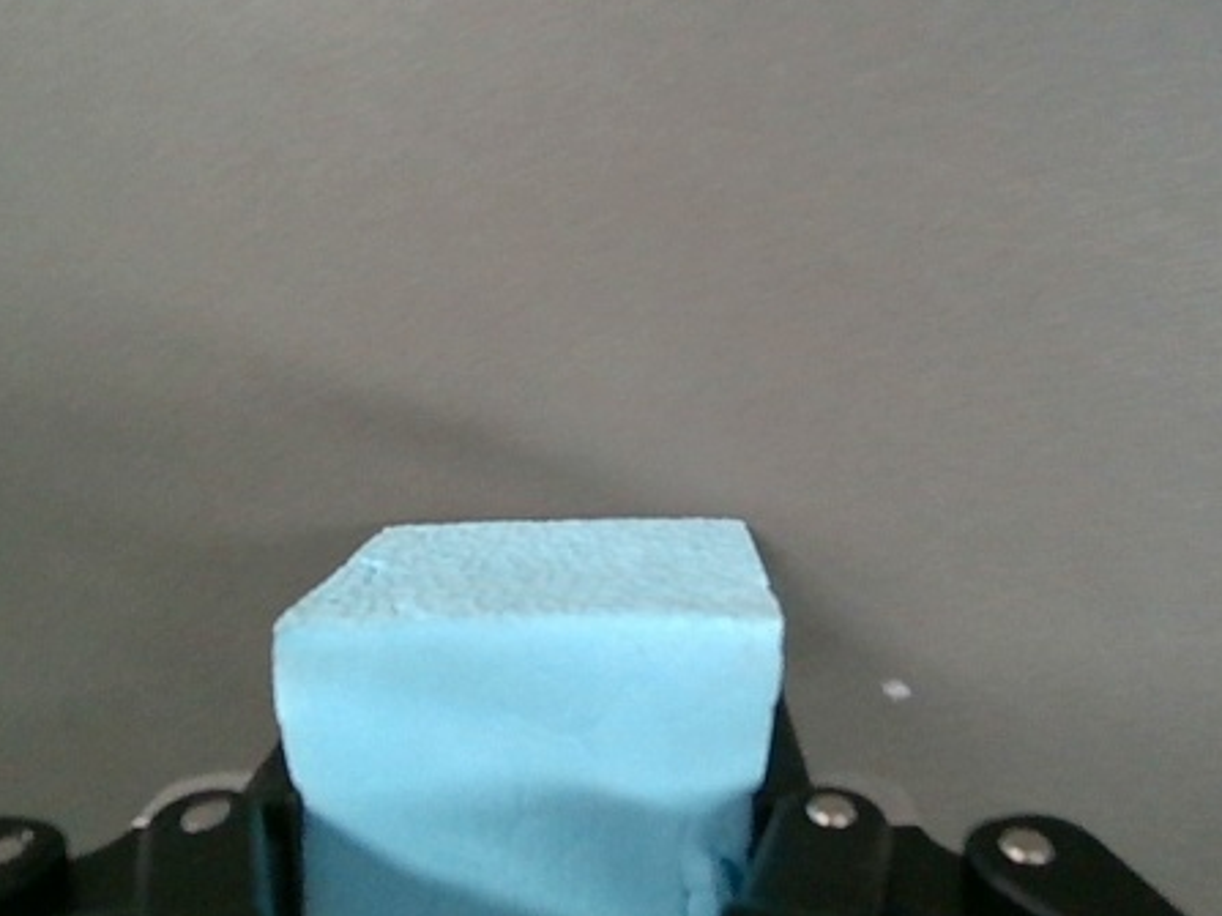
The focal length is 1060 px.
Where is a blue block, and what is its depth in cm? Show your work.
Position in the image: (526, 709)
Edge pixels: (291, 765), (764, 765)
Apparent span = 764 - 291 = 473 px
True span ≈ 5.4 cm
Depth = focal length * true span / apparent span = 1060 * 5.4 / 473 = 12.1 cm
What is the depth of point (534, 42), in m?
0.176
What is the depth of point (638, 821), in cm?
12.0
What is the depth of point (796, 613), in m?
0.175
